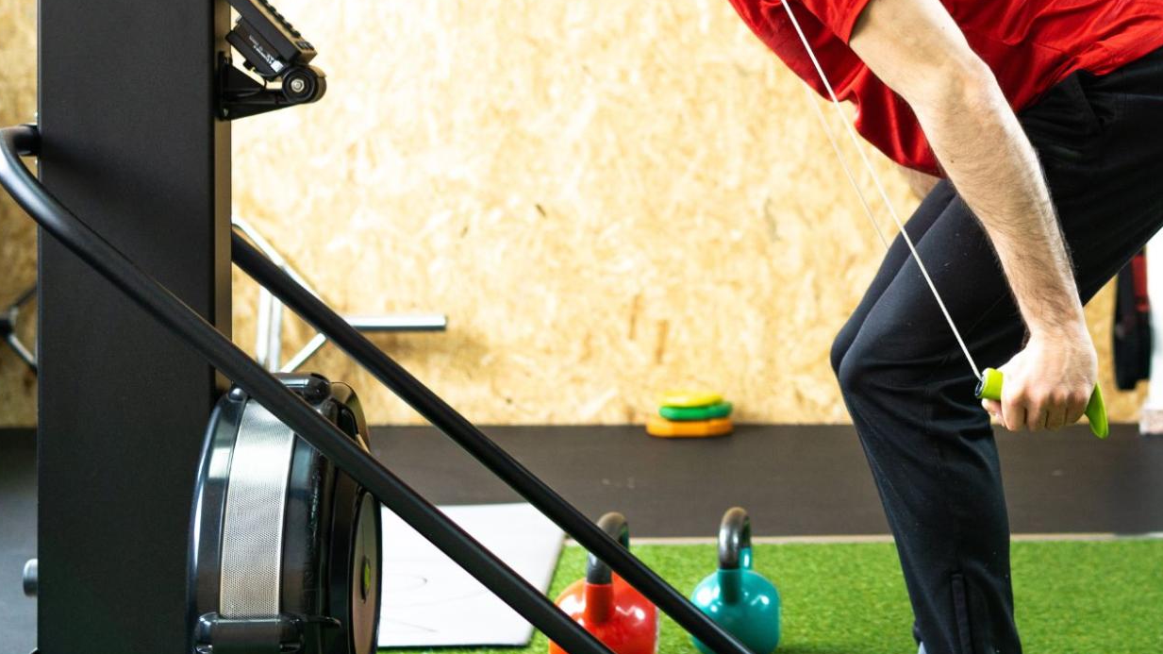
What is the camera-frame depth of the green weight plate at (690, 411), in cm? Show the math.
Opposite edges: (658, 410), (732, 408)
True size across the line of sight ≈ 18.3 cm
Apparent size = √((732 − 658)² + (410 − 408)²) = 74 px
Focal length ≈ 1640 px
Depth = focal length × true size / apparent size = 1640 × 18.3 / 74 = 405.6 cm
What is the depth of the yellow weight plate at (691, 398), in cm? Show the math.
Opposite edges: (659, 399), (724, 399)
True size across the line of sight ≈ 16.2 cm
Apparent size = 724 − 659 = 65 px
Depth = focal length × true size / apparent size = 1640 × 16.2 / 65 = 408.7 cm
